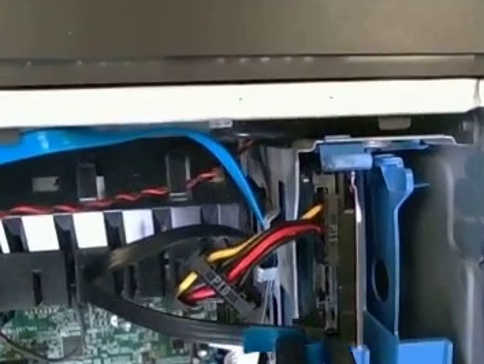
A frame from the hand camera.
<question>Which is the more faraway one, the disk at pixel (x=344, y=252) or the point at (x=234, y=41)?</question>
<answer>The disk at pixel (x=344, y=252)</answer>
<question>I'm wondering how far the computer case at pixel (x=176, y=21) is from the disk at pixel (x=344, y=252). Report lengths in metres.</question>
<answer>0.097 m</answer>
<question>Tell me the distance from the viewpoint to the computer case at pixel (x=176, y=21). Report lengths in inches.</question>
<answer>6.3 in</answer>
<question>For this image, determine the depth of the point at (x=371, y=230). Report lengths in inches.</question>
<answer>9.3 in</answer>
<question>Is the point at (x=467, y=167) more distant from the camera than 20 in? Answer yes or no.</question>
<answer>No</answer>
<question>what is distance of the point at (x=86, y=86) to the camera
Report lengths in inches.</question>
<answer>6.4 in</answer>
